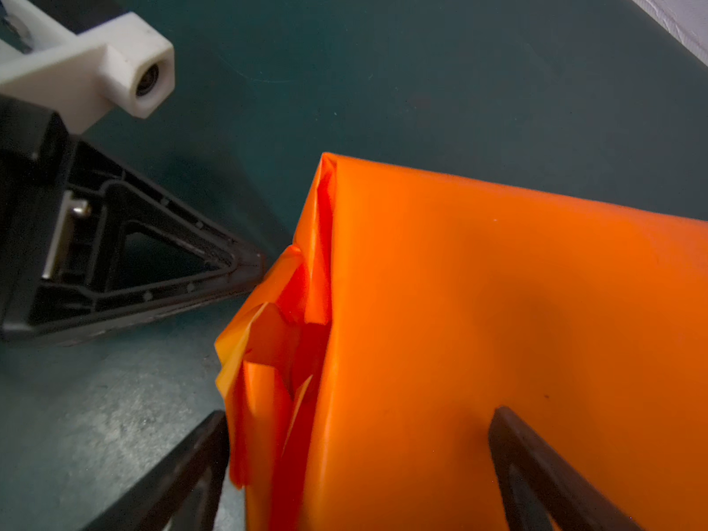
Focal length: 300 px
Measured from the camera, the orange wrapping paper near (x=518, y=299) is 12.6 cm away.
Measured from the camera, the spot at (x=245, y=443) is 8.5 cm away.
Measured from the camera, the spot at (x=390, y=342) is 10.0 cm away.
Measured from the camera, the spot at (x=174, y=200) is 11.8 cm away.
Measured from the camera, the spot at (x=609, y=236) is 15.0 cm away.
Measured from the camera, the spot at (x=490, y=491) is 9.3 cm away.
